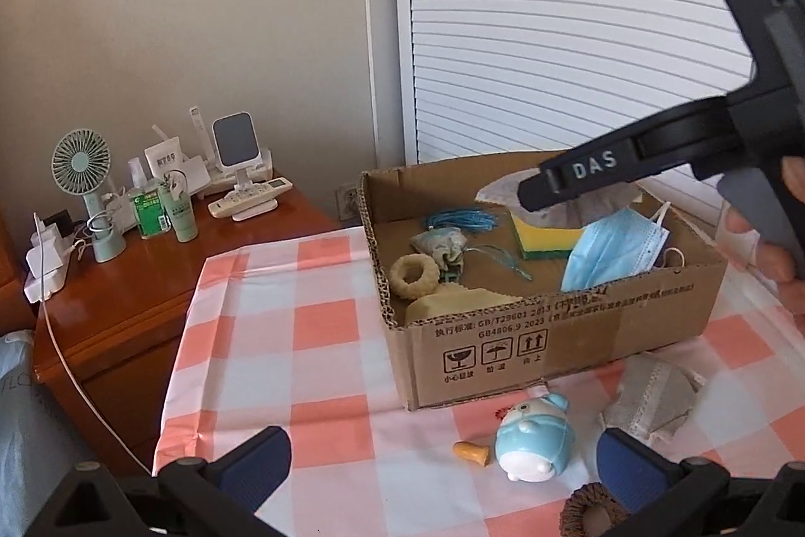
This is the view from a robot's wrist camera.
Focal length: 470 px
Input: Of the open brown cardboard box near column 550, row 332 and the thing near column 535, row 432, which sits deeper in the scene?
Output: the open brown cardboard box
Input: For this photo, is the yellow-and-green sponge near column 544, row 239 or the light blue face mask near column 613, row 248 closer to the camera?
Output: the light blue face mask
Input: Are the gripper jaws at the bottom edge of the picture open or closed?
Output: The gripper is open, with a wide gap between its two jaws.
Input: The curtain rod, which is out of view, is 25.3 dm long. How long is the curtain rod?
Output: 25.3 dm
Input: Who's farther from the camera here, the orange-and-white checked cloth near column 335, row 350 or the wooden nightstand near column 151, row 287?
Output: the wooden nightstand
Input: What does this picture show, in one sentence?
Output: An open cardboard box of small household items sits on a checked cloth while a black tool labelled DAS holds a greyish item over it, with a wooden nightstand full of small items to the left.
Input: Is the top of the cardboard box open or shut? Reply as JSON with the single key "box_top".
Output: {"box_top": "open"}
